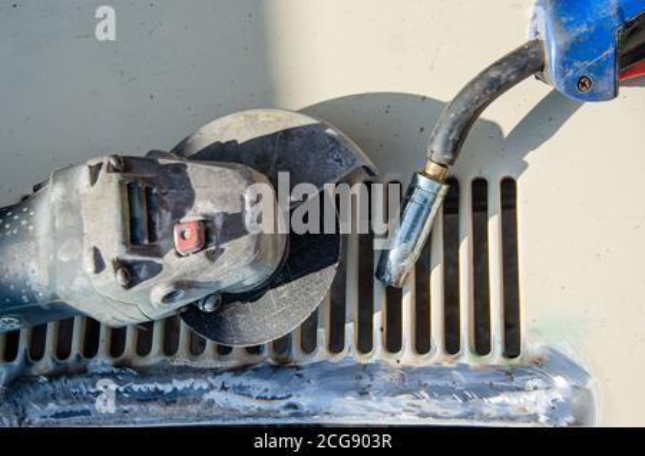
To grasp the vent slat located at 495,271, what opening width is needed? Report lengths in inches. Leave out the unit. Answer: 0.3
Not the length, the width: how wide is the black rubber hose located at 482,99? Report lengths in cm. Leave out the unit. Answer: 1.6
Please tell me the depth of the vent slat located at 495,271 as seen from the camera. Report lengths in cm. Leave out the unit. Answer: 78.9
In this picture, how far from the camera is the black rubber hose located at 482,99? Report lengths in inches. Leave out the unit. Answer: 29.8
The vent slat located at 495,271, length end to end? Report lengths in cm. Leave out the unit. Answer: 10.2
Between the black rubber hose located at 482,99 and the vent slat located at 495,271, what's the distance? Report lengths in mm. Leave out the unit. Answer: 102
